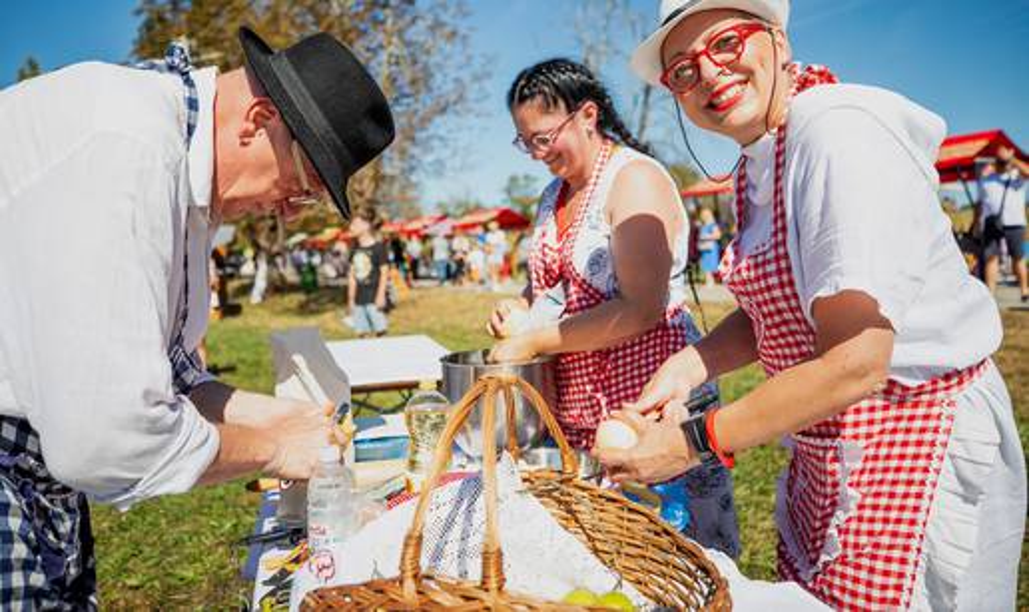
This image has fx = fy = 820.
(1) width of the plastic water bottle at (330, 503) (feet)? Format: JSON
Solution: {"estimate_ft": 0.2}
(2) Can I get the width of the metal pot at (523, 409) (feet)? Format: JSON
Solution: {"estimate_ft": 0.7}
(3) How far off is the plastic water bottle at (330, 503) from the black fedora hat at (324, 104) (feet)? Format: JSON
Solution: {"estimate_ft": 2.0}
